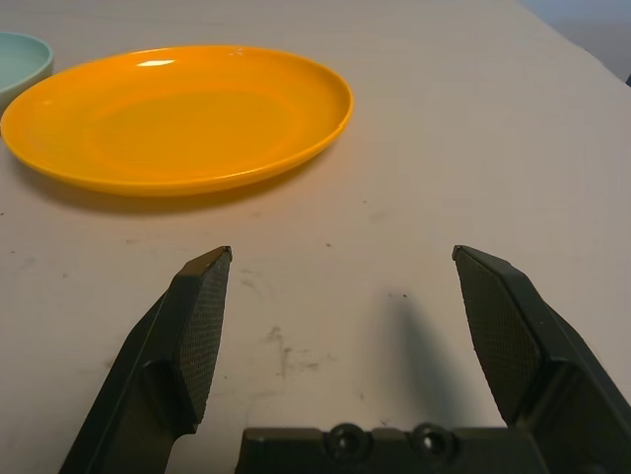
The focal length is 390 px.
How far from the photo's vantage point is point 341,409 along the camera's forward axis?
12.5 cm

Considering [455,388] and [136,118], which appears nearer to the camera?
[455,388]

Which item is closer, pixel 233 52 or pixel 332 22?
pixel 233 52

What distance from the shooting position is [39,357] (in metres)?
0.13

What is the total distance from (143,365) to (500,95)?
12.48 inches

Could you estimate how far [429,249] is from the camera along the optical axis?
183mm

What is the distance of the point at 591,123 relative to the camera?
270mm

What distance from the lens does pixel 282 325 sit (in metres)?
0.15

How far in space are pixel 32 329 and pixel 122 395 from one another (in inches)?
3.76

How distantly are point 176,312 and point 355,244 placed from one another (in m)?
0.11

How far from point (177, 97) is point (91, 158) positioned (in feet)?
0.29

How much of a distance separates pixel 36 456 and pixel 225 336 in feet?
0.21

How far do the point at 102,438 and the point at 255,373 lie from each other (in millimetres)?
72

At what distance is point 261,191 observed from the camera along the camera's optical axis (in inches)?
8.20

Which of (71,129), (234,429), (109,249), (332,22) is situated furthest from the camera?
(332,22)

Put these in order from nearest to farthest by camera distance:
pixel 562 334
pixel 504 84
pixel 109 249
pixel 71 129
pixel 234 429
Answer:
pixel 562 334 < pixel 234 429 < pixel 109 249 < pixel 71 129 < pixel 504 84

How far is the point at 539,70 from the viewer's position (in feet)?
1.10

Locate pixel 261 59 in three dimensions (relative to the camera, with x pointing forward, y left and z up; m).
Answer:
(0.294, 0.037, 0.135)

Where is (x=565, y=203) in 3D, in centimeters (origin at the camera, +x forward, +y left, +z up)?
(20.7, -13.8, 1.8)

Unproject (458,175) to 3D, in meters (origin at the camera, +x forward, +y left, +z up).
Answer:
(0.226, -0.087, 0.036)

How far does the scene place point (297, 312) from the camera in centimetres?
15.3

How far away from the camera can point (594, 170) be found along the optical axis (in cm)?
23.0

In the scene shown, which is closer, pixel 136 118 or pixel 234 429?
pixel 234 429
